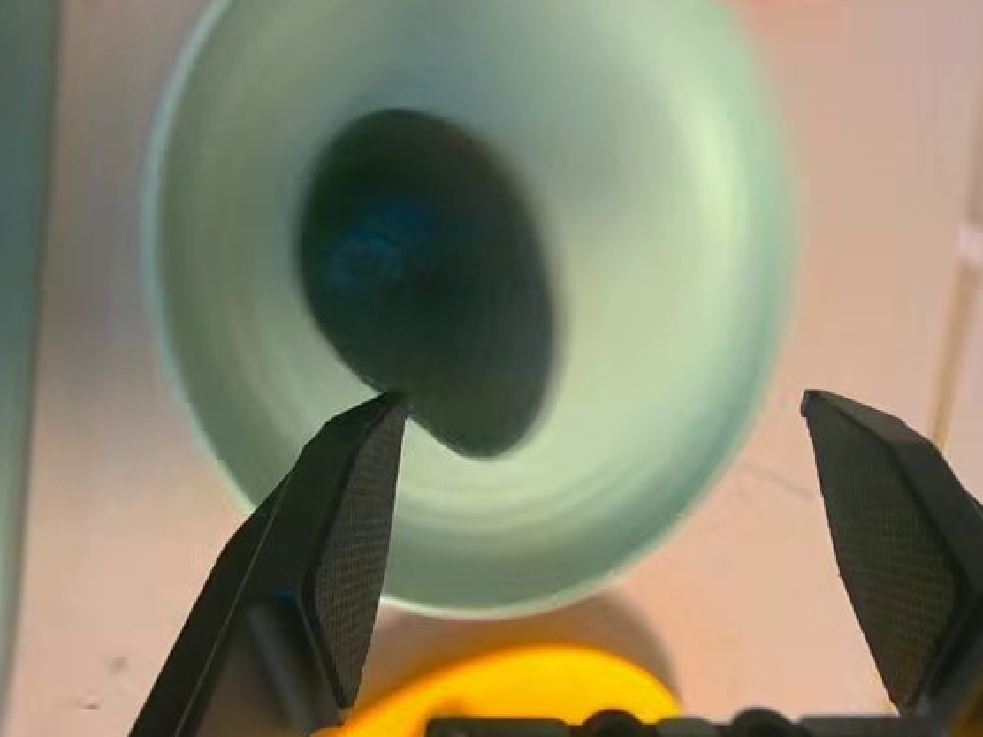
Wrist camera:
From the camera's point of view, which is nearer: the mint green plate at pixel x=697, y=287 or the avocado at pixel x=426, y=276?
The nearer one is the avocado.
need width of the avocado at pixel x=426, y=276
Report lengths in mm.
It measures about 67 mm.
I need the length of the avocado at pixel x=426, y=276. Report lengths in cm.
around 9.4 cm
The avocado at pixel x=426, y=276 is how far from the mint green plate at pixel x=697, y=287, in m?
Roughly 0.093 m.
